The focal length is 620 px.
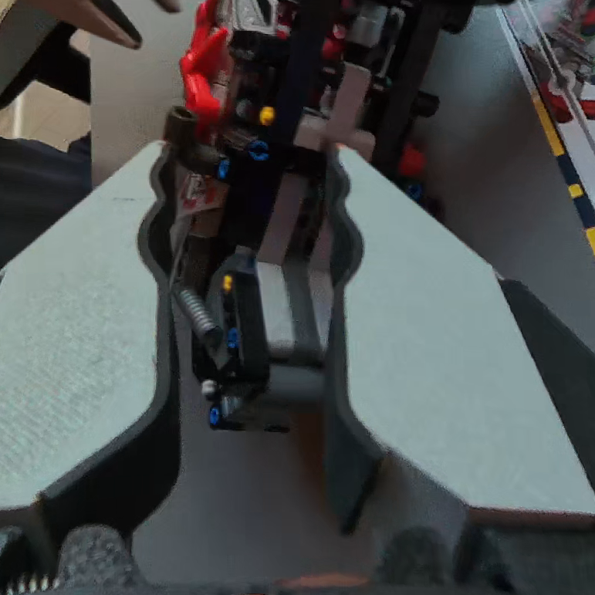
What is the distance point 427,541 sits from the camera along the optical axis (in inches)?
2.56

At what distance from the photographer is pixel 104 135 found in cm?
34.7

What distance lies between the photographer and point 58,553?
6.7 cm

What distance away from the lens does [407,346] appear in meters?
0.085

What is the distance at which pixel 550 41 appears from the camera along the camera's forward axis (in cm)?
17.3

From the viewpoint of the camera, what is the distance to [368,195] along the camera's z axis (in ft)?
0.372

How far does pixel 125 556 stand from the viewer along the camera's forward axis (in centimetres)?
6.1

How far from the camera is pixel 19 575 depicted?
0.063 meters
